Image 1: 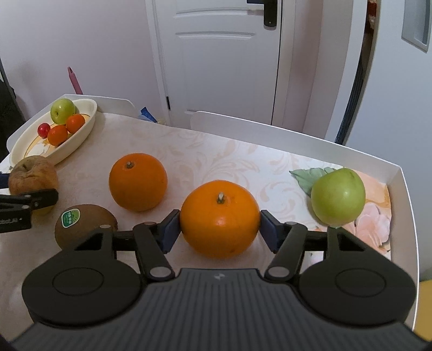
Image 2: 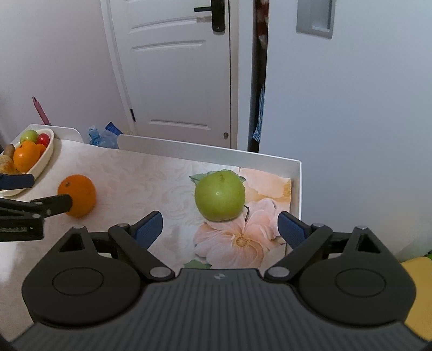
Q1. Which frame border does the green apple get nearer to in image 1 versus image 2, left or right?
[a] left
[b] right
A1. [b] right

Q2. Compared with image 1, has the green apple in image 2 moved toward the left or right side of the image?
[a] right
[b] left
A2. [b] left

